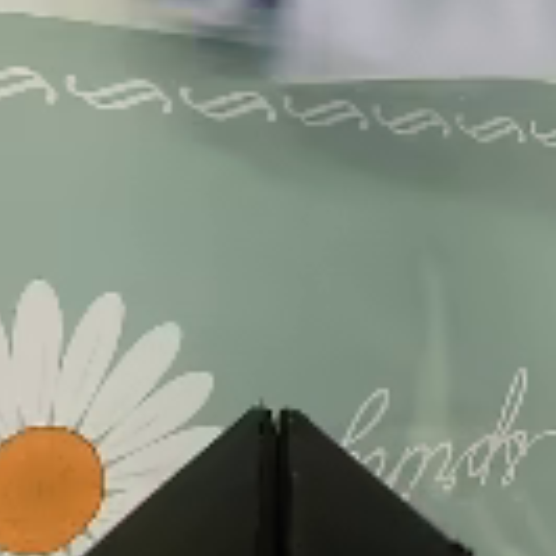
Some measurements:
In this picture, how far from the camera is the surface at <27, 119>? 27.3 centimeters
What depth would a depth sensor at the camera report for the surface at <165, 106>? 29.3 centimeters
Can you tell me which is farther away, the surface at <533, 420> or the surface at <64, 516>? The surface at <533, 420>
The surface at <27, 119> and the surface at <165, 106>: distance? 4.1 centimeters
The surface at <144, 131> is how far from the camera? 29.0 centimeters
Calculate the distance from the surface at <173, 190> to the surface at <261, 190>. 3.0 centimeters
Guess how far the surface at <261, 190> is from the lens. 31.2 centimeters
At what distance from the camera does the surface at <173, 190> appear? 29.7 centimeters
